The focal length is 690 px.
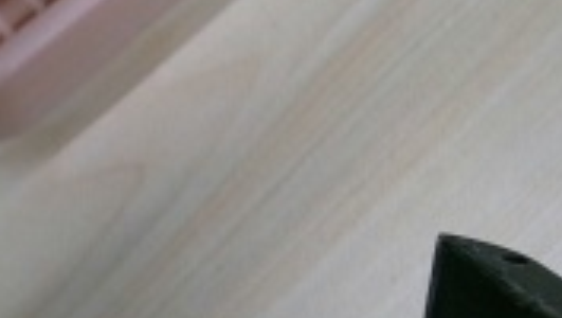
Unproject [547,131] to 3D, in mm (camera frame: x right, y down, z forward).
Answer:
(70, -6, 205)

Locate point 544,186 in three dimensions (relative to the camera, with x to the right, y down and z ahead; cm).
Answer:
(6.8, 0.8, 20.2)

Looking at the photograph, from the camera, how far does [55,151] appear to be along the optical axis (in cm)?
17.1

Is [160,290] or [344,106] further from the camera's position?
[344,106]

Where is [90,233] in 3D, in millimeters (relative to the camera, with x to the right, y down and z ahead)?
(-48, 19, 169)

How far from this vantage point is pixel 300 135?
18.8 cm

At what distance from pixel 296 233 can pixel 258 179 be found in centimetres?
1.7

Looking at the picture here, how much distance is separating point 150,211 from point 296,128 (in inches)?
1.75

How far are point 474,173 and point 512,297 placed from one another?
0.114m

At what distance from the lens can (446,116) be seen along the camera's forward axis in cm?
19.9

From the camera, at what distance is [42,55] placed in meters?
0.146

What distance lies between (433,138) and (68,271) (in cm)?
10.3

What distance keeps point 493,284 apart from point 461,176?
0.109 metres

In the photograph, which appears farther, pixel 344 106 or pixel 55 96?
pixel 344 106

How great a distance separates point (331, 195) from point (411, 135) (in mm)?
27

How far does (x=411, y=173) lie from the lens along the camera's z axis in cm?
19.3

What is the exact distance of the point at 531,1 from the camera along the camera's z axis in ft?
0.695

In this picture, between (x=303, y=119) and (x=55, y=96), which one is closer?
(x=55, y=96)

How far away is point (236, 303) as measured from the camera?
0.572 feet

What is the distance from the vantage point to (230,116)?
0.604 feet

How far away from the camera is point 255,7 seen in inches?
7.56
